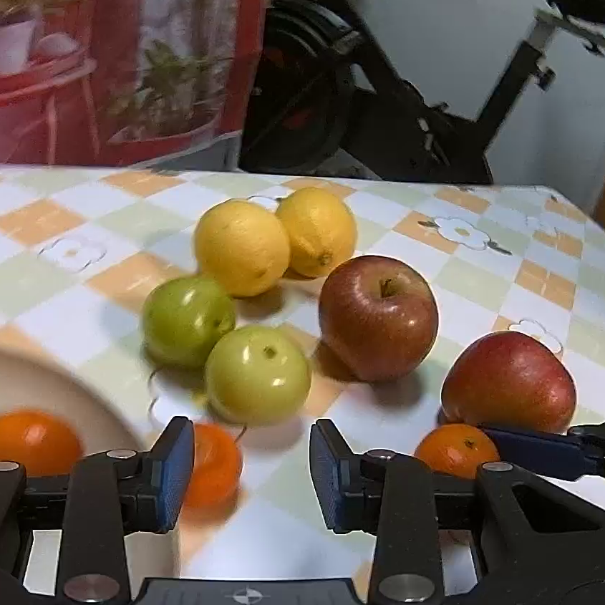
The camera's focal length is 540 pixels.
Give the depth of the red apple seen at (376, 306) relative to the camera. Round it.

Around 26 centimeters

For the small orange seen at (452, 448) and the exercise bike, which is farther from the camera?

The exercise bike

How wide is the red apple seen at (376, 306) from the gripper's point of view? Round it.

Around 6 centimeters

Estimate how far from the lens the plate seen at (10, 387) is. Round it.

Around 23 centimeters

